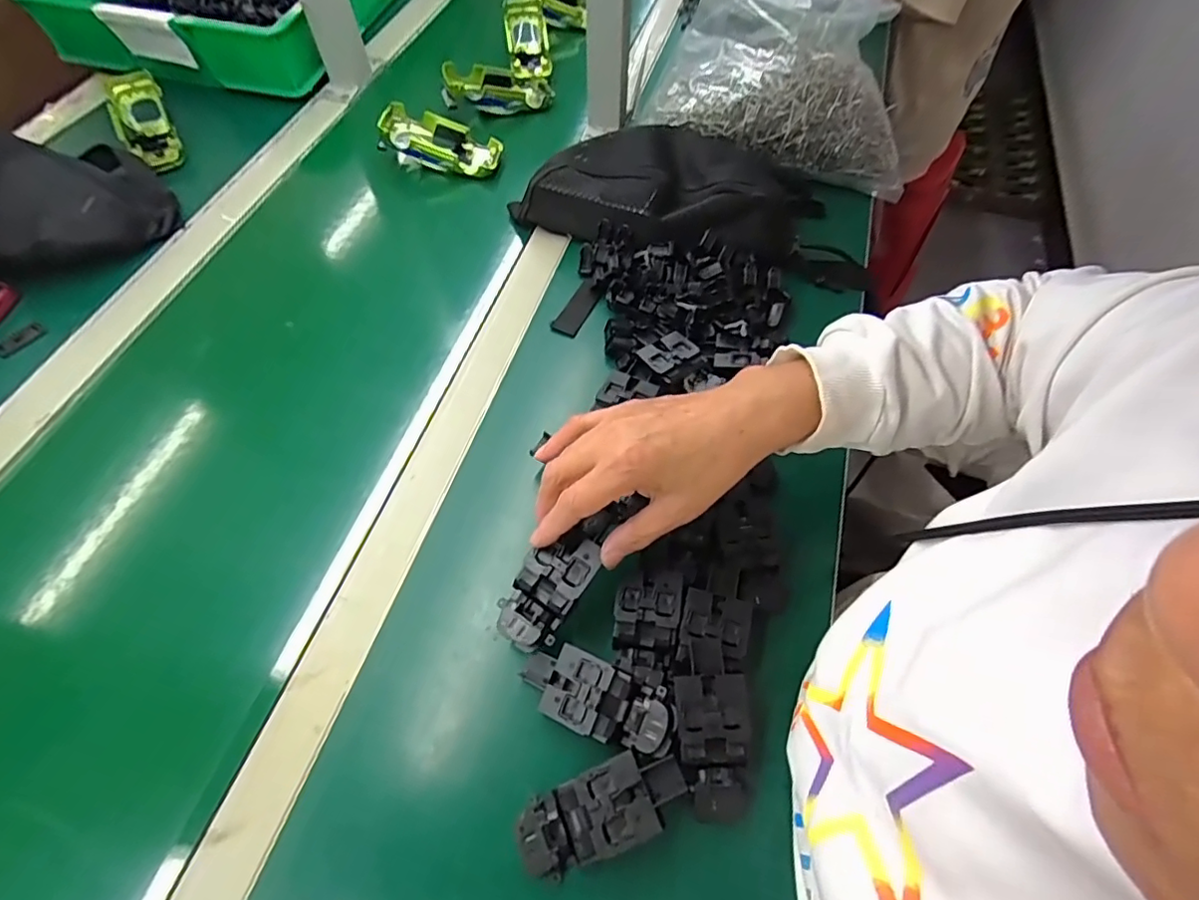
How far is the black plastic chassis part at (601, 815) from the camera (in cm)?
33.0
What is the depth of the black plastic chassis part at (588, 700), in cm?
35.5
